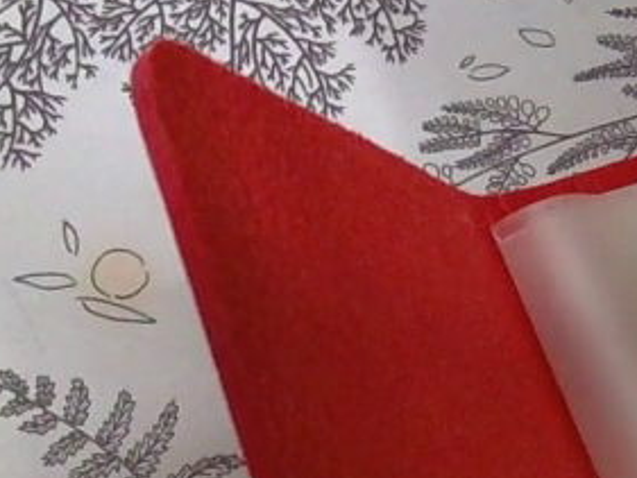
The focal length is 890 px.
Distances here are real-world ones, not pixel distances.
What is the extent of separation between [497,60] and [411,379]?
0.069 metres

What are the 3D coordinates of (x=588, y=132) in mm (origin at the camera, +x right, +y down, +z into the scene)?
(40, -16, 132)

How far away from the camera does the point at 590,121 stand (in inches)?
5.24

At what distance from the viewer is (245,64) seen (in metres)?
0.133

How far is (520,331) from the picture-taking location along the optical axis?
111mm

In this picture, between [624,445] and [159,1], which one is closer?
[624,445]

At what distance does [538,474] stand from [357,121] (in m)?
0.059

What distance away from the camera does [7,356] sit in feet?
0.379

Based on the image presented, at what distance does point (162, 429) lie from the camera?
11.3 centimetres

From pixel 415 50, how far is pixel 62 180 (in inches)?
2.16

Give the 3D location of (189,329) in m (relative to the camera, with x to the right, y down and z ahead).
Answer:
(-0.017, 0.012, 0.118)

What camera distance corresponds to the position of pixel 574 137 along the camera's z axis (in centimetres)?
13.2

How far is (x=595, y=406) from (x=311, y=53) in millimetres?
66

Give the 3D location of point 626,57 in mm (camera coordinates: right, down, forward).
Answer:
(48, -28, 138)

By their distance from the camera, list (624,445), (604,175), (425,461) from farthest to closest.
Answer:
(604,175)
(624,445)
(425,461)

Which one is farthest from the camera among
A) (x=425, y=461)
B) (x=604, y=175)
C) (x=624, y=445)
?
(x=604, y=175)

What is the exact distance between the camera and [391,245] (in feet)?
0.308

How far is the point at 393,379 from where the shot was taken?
8.1 cm

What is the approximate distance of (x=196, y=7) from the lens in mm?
136

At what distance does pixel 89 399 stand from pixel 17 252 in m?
0.023

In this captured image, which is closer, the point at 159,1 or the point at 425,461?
the point at 425,461

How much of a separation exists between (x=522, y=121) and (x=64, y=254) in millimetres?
68

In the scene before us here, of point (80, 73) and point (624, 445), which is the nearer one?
point (624, 445)
